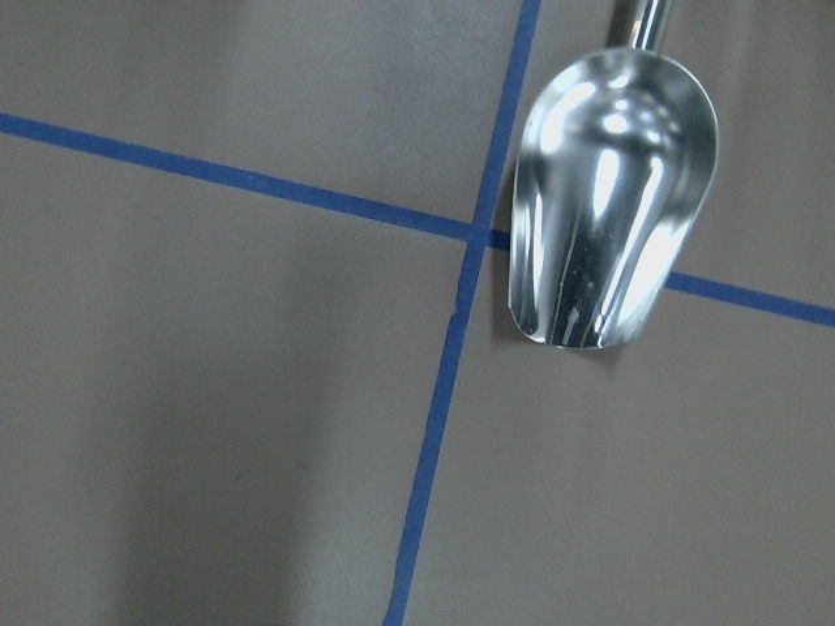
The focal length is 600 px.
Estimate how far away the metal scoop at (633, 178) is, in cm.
29.1
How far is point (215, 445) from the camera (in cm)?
30.5
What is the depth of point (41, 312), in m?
0.301
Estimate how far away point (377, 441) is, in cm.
31.1
